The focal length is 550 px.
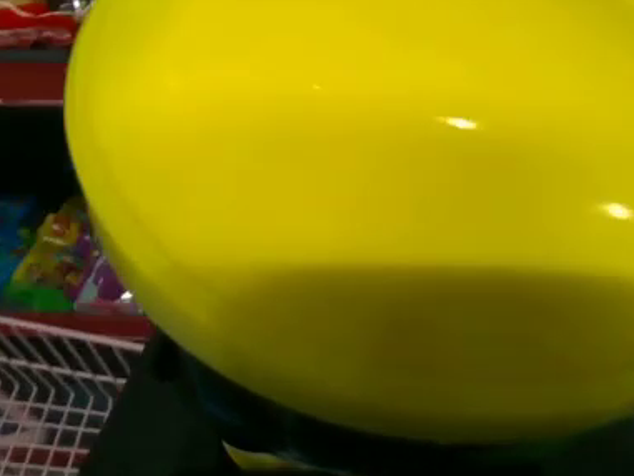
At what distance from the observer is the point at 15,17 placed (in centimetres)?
50.4

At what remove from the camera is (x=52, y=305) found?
30.30 inches

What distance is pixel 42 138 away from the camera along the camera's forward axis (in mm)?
908

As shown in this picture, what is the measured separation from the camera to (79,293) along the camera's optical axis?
2.584 feet

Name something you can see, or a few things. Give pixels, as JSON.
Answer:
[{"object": "can", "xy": [436, 180]}]

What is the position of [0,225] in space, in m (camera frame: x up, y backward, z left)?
(0.020, -0.860, 0.511)

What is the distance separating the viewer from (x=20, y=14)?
0.503m

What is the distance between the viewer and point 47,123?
2.879ft

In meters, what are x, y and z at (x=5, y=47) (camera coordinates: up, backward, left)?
(0.183, -0.509, 0.298)

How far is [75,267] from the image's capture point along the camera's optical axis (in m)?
0.815

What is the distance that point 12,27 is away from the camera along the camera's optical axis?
0.506m
